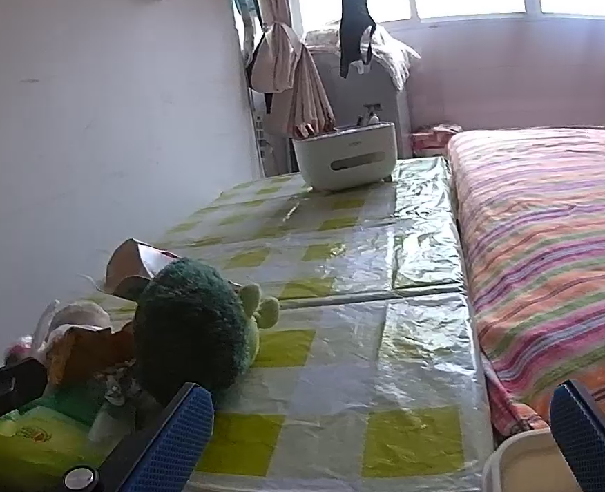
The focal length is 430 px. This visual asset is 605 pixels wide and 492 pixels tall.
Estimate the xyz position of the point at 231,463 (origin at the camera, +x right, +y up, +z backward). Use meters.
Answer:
(-0.048, -0.130, -0.233)

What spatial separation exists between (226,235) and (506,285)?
0.470m

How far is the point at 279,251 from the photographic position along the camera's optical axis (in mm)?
582

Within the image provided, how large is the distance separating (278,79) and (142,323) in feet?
5.308

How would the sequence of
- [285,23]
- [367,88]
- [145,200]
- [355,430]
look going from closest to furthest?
[355,430], [145,200], [285,23], [367,88]

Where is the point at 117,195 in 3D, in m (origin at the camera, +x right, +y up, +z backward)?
(-0.462, 0.126, -0.975)

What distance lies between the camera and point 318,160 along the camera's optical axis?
82.5 cm

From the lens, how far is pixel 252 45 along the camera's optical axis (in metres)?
1.696

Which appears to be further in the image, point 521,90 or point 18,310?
point 521,90

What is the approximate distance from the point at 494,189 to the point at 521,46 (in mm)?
2168

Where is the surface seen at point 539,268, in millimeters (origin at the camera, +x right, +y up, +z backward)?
(236, -21, -380)

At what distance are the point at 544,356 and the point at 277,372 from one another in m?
0.204

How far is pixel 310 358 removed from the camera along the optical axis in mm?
326

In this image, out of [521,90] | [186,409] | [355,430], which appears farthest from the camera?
[521,90]

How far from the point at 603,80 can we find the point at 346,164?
238.8cm

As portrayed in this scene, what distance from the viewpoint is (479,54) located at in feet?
7.585

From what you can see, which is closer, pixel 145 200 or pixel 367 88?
pixel 145 200

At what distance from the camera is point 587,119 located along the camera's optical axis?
2203mm

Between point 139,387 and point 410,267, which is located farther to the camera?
point 410,267

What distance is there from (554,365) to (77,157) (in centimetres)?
95.9

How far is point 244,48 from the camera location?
1662 mm

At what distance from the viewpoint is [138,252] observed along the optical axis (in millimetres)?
342

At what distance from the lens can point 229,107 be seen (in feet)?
5.115
